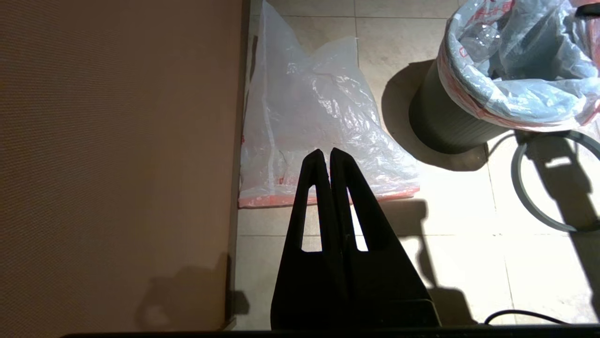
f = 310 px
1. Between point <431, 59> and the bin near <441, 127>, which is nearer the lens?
The bin near <441, 127>
